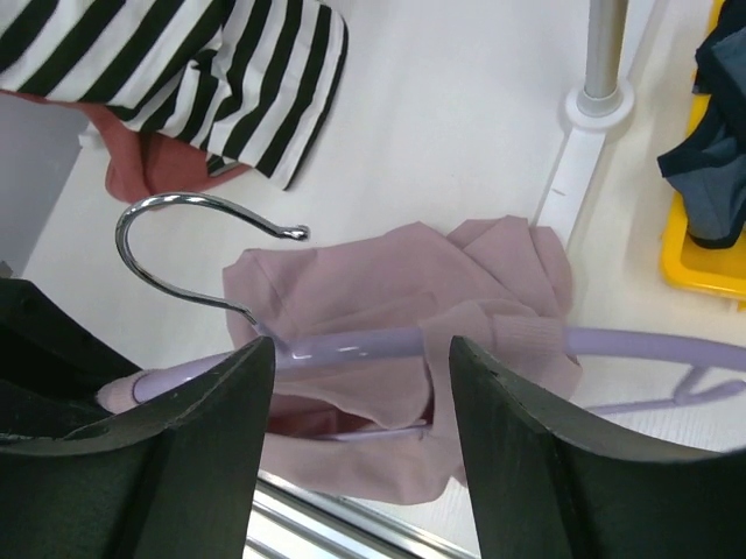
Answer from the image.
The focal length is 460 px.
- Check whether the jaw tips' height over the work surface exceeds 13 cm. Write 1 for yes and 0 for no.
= 1
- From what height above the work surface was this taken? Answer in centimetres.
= 40.5
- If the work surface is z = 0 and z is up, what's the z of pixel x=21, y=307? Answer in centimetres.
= 27.7
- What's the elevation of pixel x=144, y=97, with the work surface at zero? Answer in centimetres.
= 11.7
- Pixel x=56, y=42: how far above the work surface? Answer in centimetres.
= 18.8
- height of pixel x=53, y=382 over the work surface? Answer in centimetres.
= 24.9
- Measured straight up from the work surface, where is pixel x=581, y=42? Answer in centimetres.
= 0.0
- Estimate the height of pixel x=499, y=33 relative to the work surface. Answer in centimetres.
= 0.0
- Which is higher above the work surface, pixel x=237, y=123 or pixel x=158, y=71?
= pixel x=158, y=71
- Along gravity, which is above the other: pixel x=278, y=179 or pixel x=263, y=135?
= pixel x=263, y=135
